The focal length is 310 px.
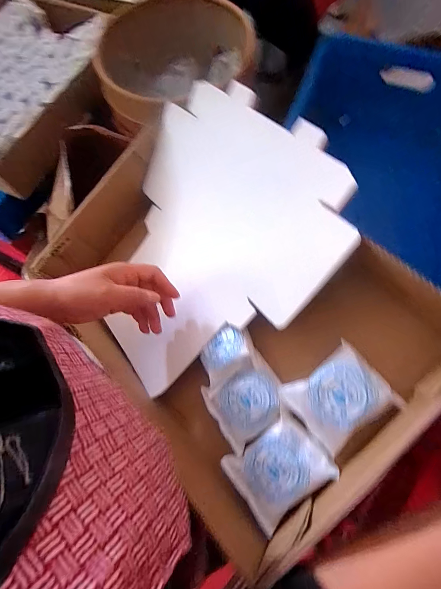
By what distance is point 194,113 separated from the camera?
381 millimetres

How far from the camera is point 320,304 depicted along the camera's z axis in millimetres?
373

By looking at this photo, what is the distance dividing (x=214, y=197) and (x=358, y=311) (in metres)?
0.234

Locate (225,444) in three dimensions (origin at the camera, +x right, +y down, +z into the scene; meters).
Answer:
(0.006, 0.187, 0.388)

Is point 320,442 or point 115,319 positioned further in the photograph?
point 115,319

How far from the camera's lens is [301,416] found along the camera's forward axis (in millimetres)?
334

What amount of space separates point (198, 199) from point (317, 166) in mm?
179

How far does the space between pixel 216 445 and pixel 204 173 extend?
352 mm

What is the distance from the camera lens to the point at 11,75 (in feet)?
2.196

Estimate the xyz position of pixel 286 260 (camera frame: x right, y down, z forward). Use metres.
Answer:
(0.075, -0.038, 0.355)

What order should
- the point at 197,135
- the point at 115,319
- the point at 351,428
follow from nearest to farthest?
1. the point at 351,428
2. the point at 197,135
3. the point at 115,319

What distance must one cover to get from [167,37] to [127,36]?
8.8 cm

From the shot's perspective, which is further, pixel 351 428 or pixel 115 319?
pixel 115 319

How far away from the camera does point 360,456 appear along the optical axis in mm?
317

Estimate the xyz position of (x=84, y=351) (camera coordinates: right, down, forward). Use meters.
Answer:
(-0.110, 0.046, 0.250)

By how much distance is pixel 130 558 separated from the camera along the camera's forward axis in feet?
0.506

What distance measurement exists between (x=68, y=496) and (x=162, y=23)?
0.854m

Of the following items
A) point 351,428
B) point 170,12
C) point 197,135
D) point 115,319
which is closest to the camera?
point 351,428

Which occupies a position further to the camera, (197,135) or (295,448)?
(197,135)

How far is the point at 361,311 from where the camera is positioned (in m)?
0.358

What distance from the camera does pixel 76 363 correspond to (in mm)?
229

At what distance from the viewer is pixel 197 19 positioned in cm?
66.4

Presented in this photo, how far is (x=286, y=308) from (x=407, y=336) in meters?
0.135
